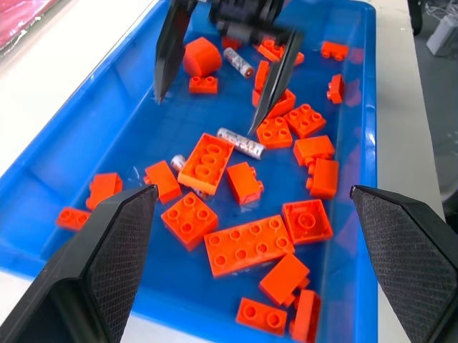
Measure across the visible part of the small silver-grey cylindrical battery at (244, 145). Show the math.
Physical size ≈ 4.6 cm
Endpoints: (217, 133), (262, 153)
Size in the image = sqrt((262 - 217)^2 + (153 - 133)^2) = 49 px
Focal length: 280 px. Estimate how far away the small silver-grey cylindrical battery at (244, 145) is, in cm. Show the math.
Distance = focal length * physical size / size in the image = 280 * 4.6 / 49 = 26.3 cm
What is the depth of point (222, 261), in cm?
18.8
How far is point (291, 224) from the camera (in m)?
0.201
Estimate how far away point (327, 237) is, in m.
0.196
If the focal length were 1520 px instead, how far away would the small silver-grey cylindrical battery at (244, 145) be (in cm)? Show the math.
Distance = focal length * physical size / size in the image = 1520 * 4.6 / 49 = 142.7 cm
